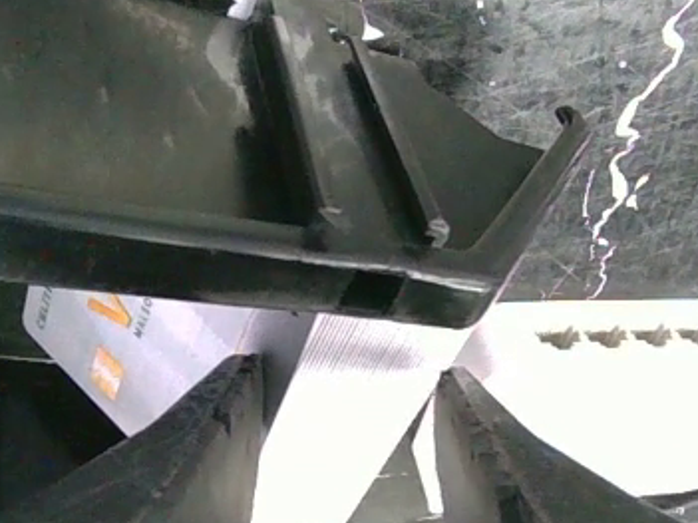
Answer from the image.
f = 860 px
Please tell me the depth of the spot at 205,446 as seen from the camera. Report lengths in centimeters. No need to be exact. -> 10 centimeters
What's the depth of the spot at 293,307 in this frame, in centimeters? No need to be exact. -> 11 centimeters
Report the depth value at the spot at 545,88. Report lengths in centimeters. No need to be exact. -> 19 centimeters
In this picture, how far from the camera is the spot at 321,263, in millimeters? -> 103 millimeters
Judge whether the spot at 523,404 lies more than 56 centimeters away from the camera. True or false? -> False
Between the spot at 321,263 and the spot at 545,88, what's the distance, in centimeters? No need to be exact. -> 10 centimeters
